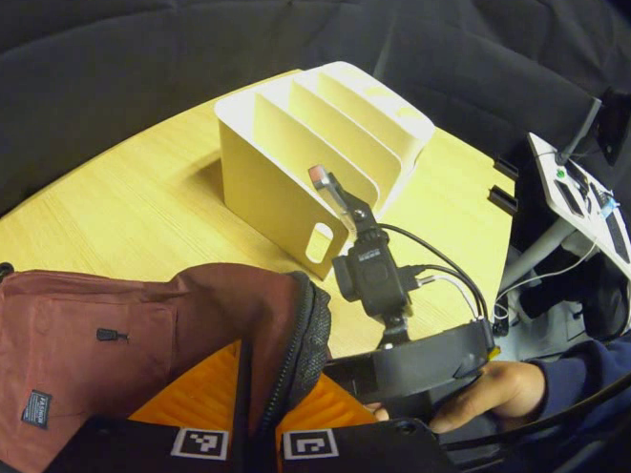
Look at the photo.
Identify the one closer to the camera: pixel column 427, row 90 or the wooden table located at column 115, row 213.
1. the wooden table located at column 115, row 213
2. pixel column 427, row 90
1. the wooden table located at column 115, row 213
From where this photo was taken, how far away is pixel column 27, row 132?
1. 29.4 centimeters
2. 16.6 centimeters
1. 29.4 centimeters
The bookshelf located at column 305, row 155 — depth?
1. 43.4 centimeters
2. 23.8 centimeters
1. 43.4 centimeters
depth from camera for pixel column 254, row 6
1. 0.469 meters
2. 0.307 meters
1. 0.469 meters
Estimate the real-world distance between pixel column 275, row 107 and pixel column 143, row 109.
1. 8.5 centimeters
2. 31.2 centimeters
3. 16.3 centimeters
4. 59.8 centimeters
2. 31.2 centimeters
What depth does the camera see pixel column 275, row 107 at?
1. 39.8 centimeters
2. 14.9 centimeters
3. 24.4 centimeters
1. 39.8 centimeters
